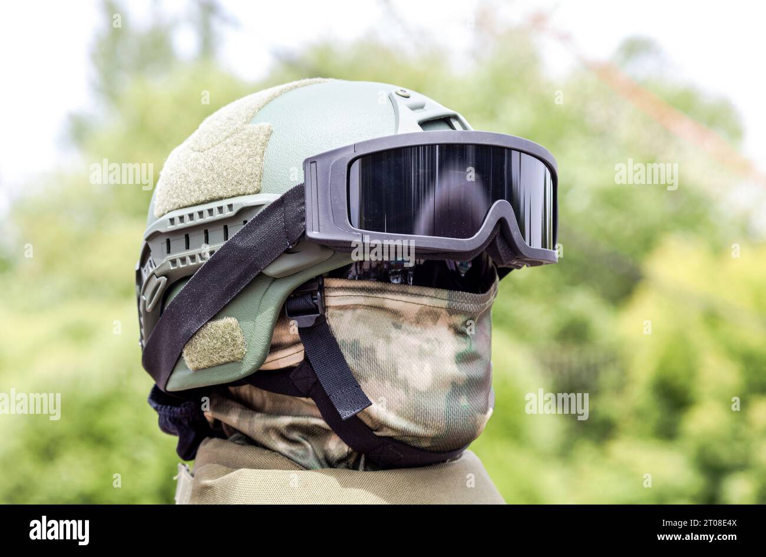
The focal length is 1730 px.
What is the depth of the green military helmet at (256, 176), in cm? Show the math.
Edges: (426, 97), (167, 390)
Actual size ≈ 24.3 cm
Size in pixels = sqrt((426 - 167)^2 + (390 - 97)^2) = 391 px
Depth = focal length * actual size / size in pixels = 1730 * 24.3 / 391 = 107.5 cm
